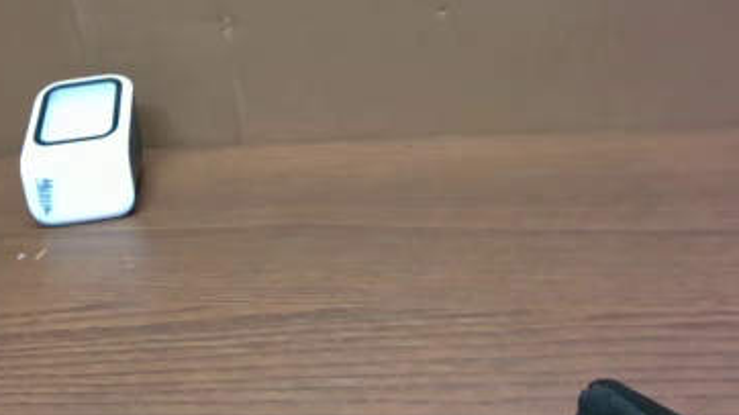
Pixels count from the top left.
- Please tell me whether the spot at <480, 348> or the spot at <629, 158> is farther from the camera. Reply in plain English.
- The spot at <629, 158> is further.
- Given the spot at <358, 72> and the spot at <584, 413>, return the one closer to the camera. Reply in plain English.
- The spot at <584, 413> is in front.
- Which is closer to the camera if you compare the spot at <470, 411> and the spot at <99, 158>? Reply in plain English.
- The spot at <470, 411> is nearer.
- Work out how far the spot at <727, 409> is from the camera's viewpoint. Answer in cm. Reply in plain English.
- I'd say 34.0 centimetres.
